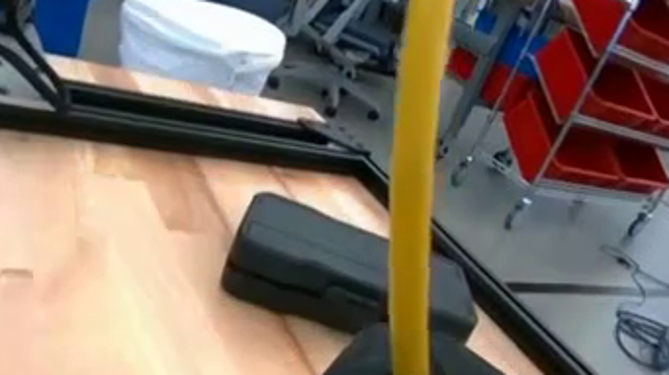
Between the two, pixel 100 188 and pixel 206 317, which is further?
pixel 100 188

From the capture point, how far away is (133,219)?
1.360 feet

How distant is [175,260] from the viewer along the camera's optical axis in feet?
1.275

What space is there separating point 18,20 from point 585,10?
281.9cm

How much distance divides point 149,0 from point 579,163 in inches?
89.06

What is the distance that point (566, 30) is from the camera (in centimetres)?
294.5

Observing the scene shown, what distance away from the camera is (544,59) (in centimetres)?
302.2

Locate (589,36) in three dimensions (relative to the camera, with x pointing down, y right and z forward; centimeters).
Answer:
(-66.1, 112.4, 281.6)

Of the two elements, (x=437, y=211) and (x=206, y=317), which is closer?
(x=206, y=317)

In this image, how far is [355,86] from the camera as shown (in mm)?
3878

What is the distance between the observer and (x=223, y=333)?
0.344 meters

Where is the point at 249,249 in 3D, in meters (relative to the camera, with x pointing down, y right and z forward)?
(0.036, -0.049, 0.368)

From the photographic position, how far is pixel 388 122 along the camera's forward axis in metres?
3.699

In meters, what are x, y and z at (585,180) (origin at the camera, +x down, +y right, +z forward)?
(-0.030, 1.246, 3.112)

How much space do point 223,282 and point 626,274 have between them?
120.41 inches

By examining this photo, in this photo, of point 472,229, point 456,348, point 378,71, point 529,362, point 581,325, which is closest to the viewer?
point 456,348

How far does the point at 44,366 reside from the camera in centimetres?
27.8

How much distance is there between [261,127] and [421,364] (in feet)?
1.762

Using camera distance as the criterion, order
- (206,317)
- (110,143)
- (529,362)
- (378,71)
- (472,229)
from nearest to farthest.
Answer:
(206,317) → (529,362) → (110,143) → (472,229) → (378,71)

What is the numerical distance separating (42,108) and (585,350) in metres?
2.107

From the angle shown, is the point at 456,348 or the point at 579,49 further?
the point at 579,49

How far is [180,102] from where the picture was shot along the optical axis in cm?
59.0

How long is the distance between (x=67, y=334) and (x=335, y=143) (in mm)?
381
